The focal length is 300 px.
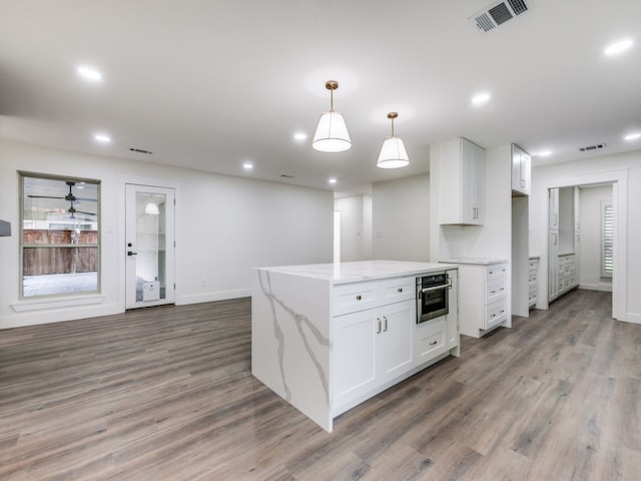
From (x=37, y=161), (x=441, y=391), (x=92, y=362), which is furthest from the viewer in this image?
(x=37, y=161)

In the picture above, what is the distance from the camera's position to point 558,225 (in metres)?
6.27

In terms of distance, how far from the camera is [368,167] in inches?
222

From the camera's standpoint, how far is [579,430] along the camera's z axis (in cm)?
191

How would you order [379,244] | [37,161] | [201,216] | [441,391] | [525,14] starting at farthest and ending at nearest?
1. [379,244]
2. [201,216]
3. [37,161]
4. [441,391]
5. [525,14]

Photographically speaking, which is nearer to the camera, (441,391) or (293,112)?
(441,391)

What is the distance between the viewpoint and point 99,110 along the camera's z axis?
3.11 metres

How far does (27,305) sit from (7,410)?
2.80m

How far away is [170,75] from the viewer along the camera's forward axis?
2.46 meters

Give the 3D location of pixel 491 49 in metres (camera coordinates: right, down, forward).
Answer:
(1.19, -1.33, 2.11)

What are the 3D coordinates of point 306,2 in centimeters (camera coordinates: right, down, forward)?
(-8, -132, 169)

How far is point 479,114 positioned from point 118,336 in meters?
4.89

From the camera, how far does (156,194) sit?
17.4ft

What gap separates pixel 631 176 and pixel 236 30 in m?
5.70

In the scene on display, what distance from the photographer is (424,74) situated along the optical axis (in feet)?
8.00

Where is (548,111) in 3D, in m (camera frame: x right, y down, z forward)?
(2.34, -1.32, 3.12)

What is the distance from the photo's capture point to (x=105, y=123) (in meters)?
3.46

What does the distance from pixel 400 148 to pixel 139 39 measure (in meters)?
2.17

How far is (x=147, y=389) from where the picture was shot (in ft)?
7.98

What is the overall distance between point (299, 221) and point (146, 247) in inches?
129

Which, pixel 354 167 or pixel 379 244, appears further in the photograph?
pixel 379 244

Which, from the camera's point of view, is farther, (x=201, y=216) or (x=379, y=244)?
(x=379, y=244)

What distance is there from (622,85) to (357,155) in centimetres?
298
